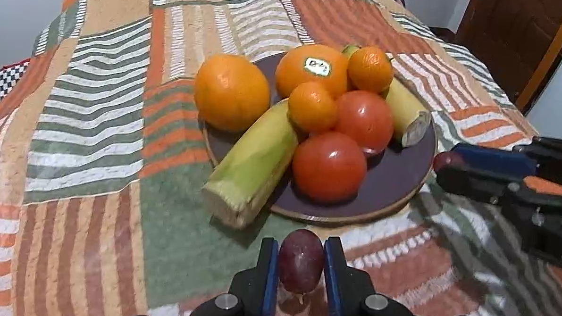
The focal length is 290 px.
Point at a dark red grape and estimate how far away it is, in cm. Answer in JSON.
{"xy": [301, 264], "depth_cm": 11.1}
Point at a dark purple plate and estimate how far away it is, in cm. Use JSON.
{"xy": [401, 171], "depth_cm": 21.4}
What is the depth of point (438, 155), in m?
0.17
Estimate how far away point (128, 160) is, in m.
0.21
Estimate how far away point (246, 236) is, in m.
0.17
